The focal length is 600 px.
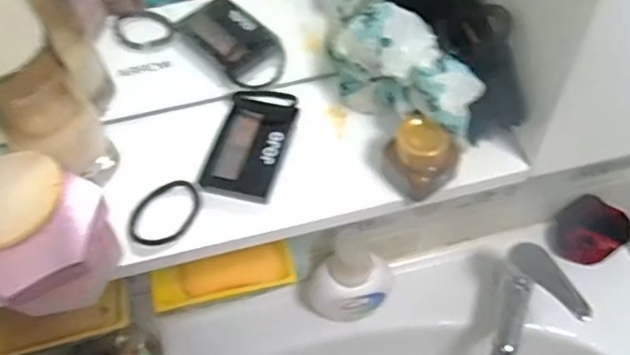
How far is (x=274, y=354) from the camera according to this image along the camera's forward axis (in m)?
0.755

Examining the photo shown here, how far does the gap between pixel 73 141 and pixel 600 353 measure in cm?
62.9

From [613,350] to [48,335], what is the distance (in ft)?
2.025

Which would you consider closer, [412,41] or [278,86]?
[412,41]

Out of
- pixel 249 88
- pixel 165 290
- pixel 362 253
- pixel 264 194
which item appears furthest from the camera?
pixel 362 253

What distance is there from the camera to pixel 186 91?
1.428 feet

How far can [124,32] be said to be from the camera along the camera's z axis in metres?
0.472

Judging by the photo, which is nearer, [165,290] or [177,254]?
[177,254]

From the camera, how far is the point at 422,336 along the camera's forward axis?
78.5 cm

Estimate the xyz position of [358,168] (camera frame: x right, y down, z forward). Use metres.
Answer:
(0.029, -0.006, 0.396)

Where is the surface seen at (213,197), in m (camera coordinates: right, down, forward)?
(-0.065, 0.013, 0.386)

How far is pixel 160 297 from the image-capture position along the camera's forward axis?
54.1 centimetres

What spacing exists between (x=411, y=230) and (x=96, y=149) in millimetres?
443

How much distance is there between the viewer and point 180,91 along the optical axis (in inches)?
17.14

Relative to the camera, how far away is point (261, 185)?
37.8 cm

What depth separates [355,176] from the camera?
394 millimetres

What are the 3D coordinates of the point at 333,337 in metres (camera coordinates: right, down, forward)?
(0.025, 0.211, 0.779)

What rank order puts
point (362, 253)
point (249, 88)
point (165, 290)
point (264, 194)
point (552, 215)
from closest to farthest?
1. point (264, 194)
2. point (249, 88)
3. point (165, 290)
4. point (362, 253)
5. point (552, 215)

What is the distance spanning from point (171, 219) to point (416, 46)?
18.1 centimetres

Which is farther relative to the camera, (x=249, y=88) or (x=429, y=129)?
(x=249, y=88)

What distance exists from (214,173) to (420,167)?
129 millimetres

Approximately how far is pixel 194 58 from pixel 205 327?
390mm

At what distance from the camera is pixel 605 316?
69.9 centimetres
